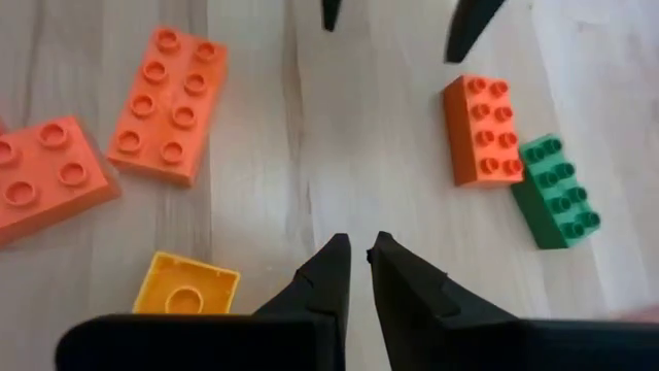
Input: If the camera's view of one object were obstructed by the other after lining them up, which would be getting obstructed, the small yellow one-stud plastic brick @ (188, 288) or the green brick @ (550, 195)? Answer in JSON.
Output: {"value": "the green brick"}
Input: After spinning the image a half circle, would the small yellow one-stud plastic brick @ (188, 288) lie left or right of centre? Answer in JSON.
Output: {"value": "right"}
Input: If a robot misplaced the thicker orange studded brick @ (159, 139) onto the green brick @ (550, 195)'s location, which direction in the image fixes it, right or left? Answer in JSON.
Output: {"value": "left"}
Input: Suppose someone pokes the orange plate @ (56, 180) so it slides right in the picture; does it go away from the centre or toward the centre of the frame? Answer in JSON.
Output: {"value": "toward the centre"}
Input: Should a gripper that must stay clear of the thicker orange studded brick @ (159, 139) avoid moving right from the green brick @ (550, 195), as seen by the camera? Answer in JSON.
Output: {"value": "no"}
